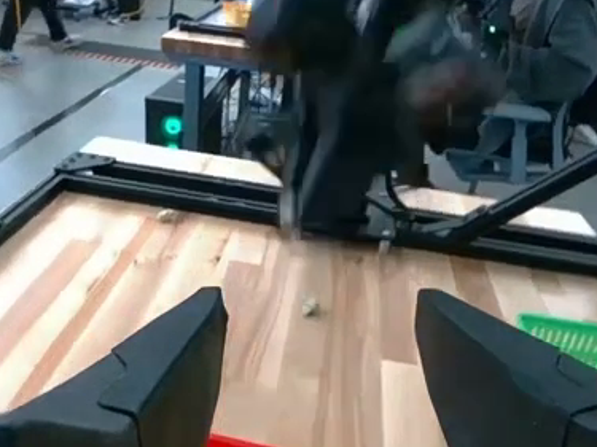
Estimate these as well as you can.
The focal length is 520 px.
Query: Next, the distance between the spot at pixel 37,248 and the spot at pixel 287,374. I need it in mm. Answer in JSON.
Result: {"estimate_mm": 313}
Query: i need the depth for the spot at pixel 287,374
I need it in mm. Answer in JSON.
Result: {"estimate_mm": 444}
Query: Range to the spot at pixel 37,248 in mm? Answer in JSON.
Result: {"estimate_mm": 552}
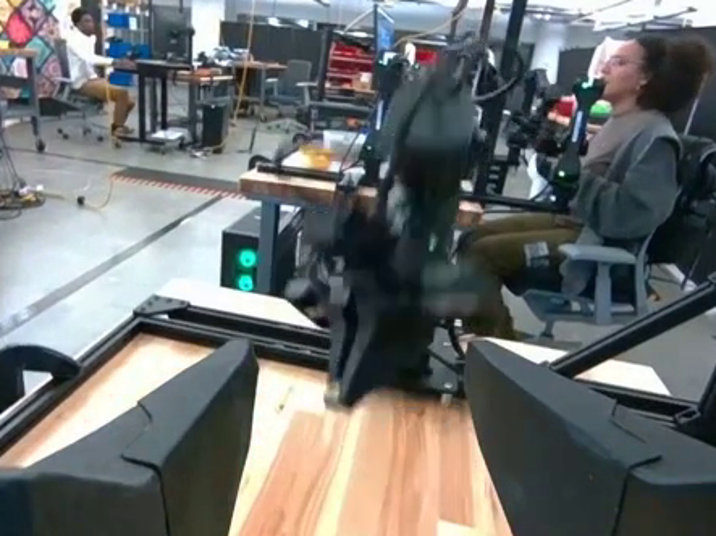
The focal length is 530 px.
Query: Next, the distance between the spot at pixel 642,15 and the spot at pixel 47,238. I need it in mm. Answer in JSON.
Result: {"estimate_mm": 4842}
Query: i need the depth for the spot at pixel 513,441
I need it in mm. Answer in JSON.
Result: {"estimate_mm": 88}
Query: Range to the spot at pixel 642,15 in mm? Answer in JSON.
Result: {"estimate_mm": 4428}
